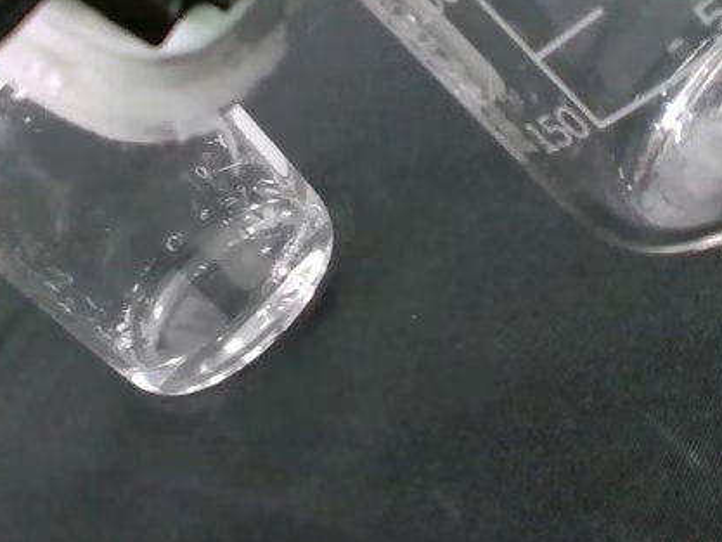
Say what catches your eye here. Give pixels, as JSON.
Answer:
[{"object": "held beaker", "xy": [695, 63]}]

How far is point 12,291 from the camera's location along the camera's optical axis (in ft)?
1.16

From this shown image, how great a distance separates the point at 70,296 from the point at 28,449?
63mm

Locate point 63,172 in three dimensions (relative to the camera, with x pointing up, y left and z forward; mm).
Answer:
(20, 60, 215)

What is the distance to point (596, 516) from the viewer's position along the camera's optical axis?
15.3 cm

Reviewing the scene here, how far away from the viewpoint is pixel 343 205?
0.26 meters

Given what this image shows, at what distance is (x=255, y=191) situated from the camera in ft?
0.77

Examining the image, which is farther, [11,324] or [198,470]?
[11,324]

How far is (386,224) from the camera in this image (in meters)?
0.24

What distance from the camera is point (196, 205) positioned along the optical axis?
22.8cm

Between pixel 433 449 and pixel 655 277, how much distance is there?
0.158ft

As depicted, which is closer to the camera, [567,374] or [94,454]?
[567,374]

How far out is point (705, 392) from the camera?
0.16 meters

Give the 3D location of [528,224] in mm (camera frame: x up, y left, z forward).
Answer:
(9, -34, 213)

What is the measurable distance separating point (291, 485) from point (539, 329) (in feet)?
0.18

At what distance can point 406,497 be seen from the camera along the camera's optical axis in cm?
17.9

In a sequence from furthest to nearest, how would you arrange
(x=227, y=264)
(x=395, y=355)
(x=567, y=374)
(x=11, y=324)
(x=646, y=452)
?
(x=11, y=324)
(x=227, y=264)
(x=395, y=355)
(x=567, y=374)
(x=646, y=452)

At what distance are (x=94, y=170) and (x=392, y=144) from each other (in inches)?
3.25
